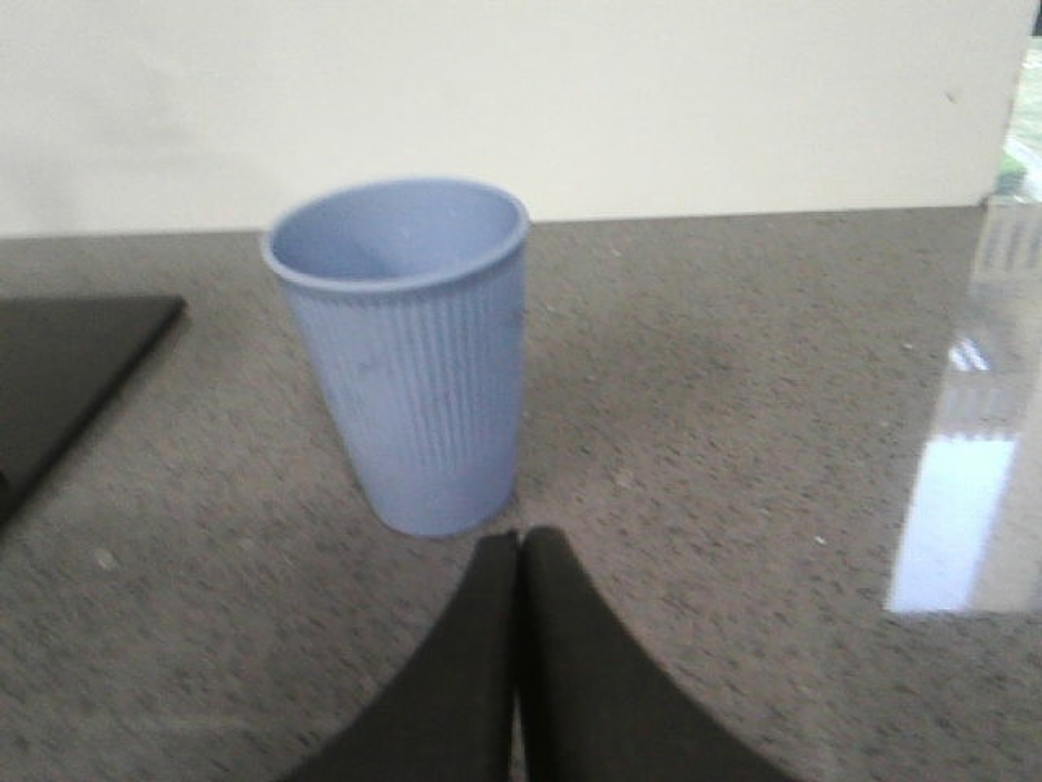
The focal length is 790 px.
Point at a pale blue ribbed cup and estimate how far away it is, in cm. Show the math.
Location: (355, 256)
Edge pixels: (373, 183), (507, 498)
Apparent span = √((507 - 373)² + (498 - 183)²) = 342 px
True span ≈ 12.1 cm
Depth = focal length · true span / apparent span = 790 · 12.1 / 342 = 28.0 cm
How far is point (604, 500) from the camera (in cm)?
29.4
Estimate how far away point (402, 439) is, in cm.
24.9
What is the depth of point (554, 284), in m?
0.440
